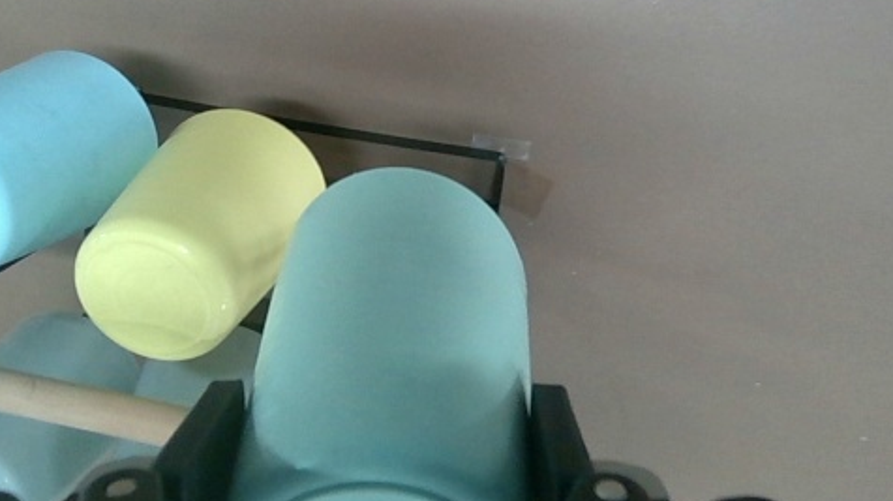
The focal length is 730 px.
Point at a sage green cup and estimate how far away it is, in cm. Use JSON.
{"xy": [387, 396], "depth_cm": 12.5}
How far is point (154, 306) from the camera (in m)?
0.24
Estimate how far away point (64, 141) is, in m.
0.27
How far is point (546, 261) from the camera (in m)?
0.39
